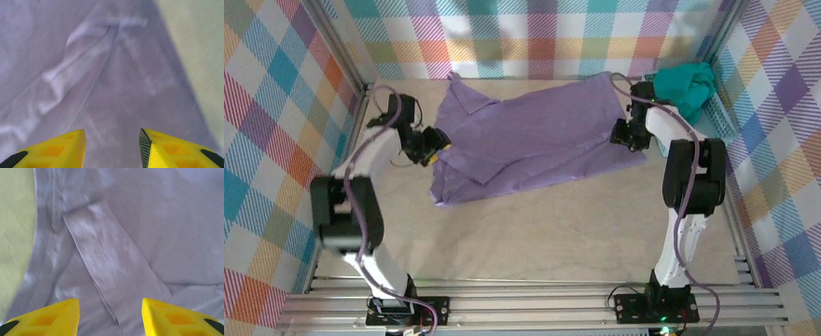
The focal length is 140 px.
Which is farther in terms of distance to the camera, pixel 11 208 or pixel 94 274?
pixel 94 274

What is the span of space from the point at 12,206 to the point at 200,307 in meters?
0.447

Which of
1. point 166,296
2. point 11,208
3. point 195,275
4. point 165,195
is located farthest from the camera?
point 195,275

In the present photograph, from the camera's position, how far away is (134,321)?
0.834 ft

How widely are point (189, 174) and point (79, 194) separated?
0.621 ft

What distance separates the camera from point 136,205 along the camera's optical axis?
19.5cm

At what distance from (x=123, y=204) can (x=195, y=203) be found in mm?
154

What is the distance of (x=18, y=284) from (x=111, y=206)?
0.454ft

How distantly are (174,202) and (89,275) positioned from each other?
179 millimetres

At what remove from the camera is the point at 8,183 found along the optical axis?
0.123 m

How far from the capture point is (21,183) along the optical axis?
12.7 centimetres

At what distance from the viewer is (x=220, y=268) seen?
1.213 ft

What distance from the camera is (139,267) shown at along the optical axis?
0.743 feet

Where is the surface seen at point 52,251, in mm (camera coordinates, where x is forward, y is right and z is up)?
(156, -67, 0)

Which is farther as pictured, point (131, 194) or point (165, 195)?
point (165, 195)

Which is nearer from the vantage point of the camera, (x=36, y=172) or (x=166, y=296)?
(x=36, y=172)

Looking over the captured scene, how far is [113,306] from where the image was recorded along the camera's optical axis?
221 millimetres

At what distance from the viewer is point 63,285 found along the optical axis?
0.172 metres

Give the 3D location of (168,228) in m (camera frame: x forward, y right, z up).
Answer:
(0.237, 0.096, 0.040)

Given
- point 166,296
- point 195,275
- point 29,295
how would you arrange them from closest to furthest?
point 29,295 < point 166,296 < point 195,275

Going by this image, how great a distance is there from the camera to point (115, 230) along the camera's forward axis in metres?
0.188

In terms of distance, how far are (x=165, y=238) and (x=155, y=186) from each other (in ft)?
0.277

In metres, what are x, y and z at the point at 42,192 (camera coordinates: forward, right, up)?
(0.137, -0.069, 0.059)
